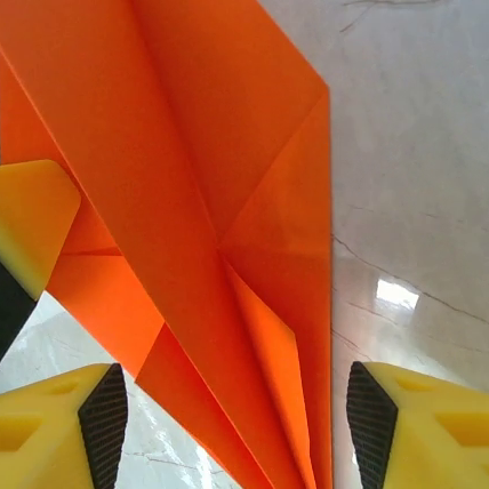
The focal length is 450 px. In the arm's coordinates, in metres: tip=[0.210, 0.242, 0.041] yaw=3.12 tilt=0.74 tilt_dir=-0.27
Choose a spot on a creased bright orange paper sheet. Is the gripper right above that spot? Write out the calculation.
Creased bright orange paper sheet: pixel (149, 77)
Where the gripper would land: (317, 325)
Error right in the image: about -0.048 m
Error up in the image: about 0.062 m
Image right, in the arm's axes = (cos(yaw), sin(yaw)) = (cos(3.12), sin(3.12)) = (-1.000, 0.022)
Image up, in the arm's axes = (-sin(yaw), cos(yaw)) = (-0.022, -1.000)
Move = error right * image right + error up * image up = -0.048 * (-1.000, 0.022) + 0.062 * (-0.022, -1.000) = (0.047, -0.063) m
Target = tip + move = (0.210, 0.242) + (0.047, -0.063) = (0.257, 0.179) m
Distance to move = sqrt(0.047^2 + (-0.063)^2) = 0.079 m
Lined up (within 0.02 m)? 0.079 >= 0.02, so no
